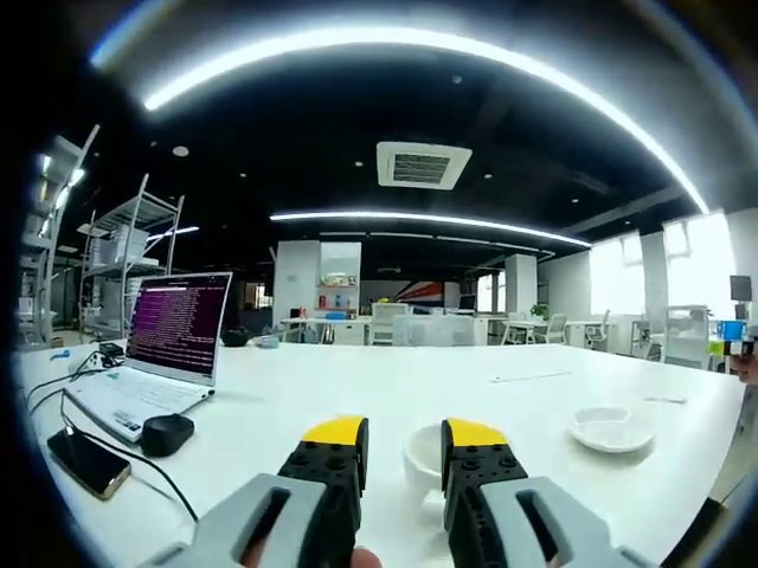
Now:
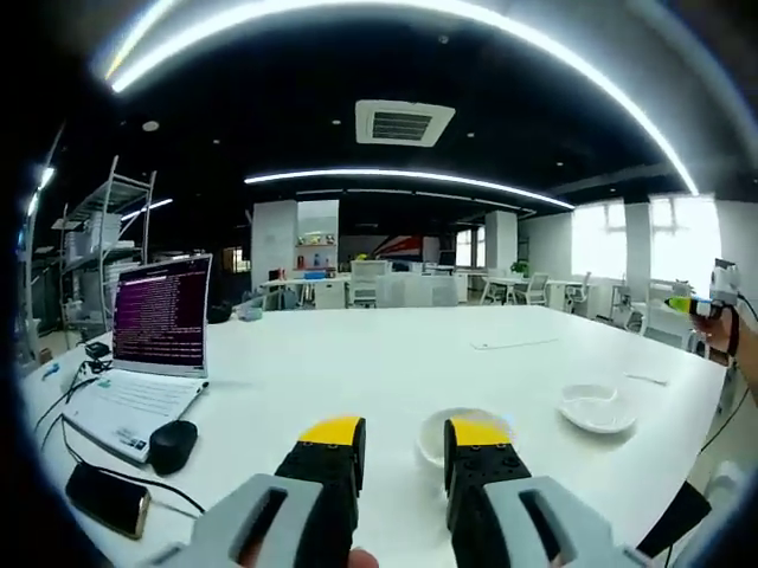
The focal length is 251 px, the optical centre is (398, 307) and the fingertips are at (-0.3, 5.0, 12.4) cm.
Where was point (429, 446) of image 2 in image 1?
[422, 456]
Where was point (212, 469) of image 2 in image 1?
[206, 464]
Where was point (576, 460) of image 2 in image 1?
[586, 481]
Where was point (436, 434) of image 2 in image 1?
[431, 445]
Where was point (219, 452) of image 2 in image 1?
[216, 450]
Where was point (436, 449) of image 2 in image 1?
[432, 461]
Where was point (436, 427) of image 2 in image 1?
[431, 438]
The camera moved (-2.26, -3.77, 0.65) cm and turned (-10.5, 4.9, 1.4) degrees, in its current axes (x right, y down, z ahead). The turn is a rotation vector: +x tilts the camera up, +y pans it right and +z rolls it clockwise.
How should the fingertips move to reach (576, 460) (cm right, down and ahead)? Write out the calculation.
Match in image 1: (586, 481)
Lens distortion: noticeable, but triangulation still works here
With the camera's turn undone = (586, 481) rotated by (10.5, -4.9, -1.4) degrees = (542, 409)
Shift in y = 409 - 460 = -51 px
Pixels from centre = 409 - 307 = 102 px
Depth = (focal length * move down - pixels from centre * move ahead) / shift = (251 * (-3.77) - 102 * 0.65) / (-51) = (-946.27 - 66.3) / (-51) = -1012.57 / (-51) = 19.9 cm
Right of the camera ~ 21.3 cm
Down from the camera ~ 18.4 cm
Offset = (right, down, depth) - fingertips = (21.3, 18.4, 19.9) - (-0.3, 5.0, 12.4) = (21.6, 13.4, 7.5) cm
Is that point where the fingertips would close? no
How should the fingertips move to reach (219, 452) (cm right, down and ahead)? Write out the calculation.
Match in image 1: (216, 450)
Lens distortion: noticeable, but triangulation still works here
With the camera's turn undone = (216, 450) rotated by (10.5, -4.9, -1.4) degrees = (202, 406)
Shift in y = 406 - 452 = -46 px
Pixels from centre = 406 - 307 = 99 px
Depth = (focal length * move down - pixels from centre * move ahead) / shift = (251 * (-3.77) - 99 * 0.65) / (-46) = (-946.27 - 64.35) / (-46) = -1010.62 / (-46) = 22.0 cm
Right of the camera ~ -23.1 cm
Down from the camera ~ 18.8 cm
Offset = (right, down, depth) - fingertips = (-23.1, 18.8, 22.0) - (-0.3, 5.0, 12.4) = (-22.8, 13.8, 9.6) cm
Is that point where the fingertips would close? no
